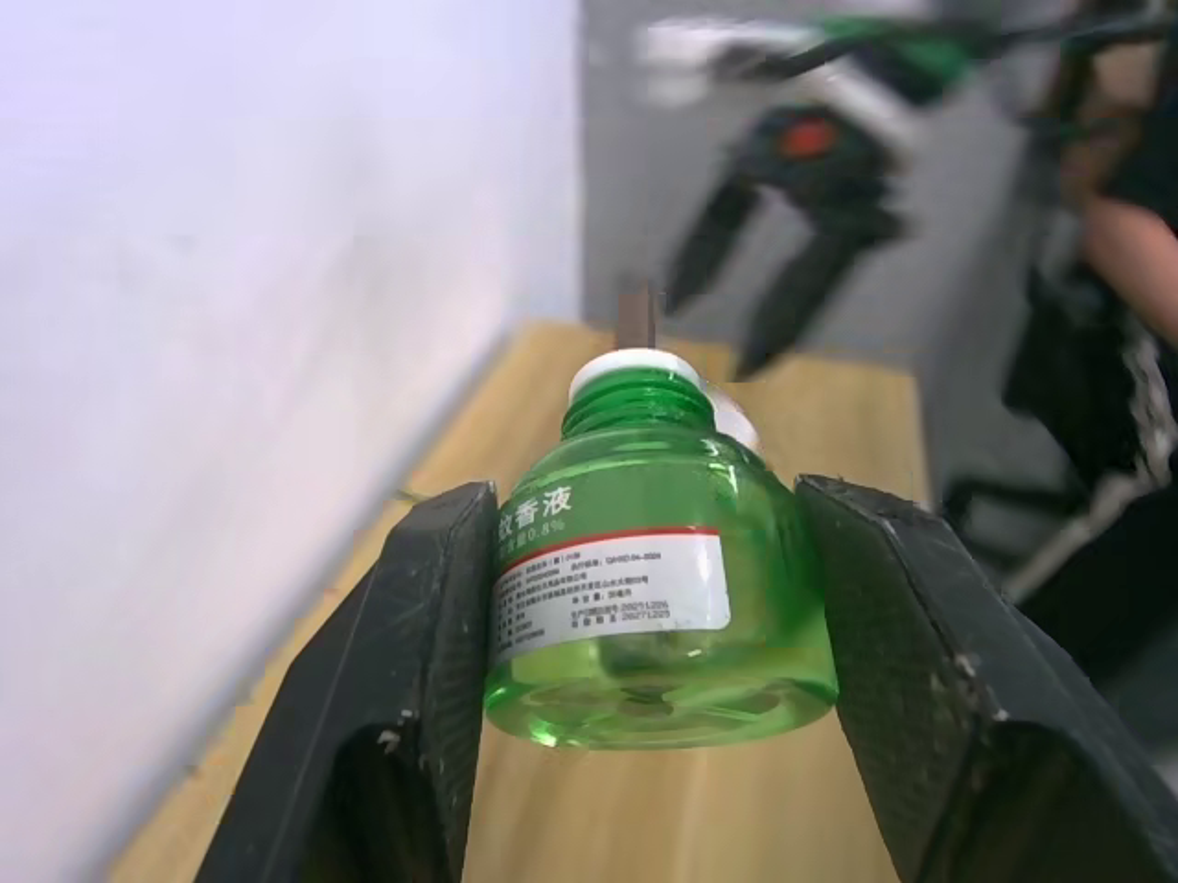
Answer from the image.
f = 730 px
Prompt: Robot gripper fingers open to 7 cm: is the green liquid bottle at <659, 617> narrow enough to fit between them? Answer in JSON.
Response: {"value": true}

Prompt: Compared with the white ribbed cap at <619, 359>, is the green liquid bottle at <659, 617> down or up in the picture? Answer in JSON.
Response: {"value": "down"}

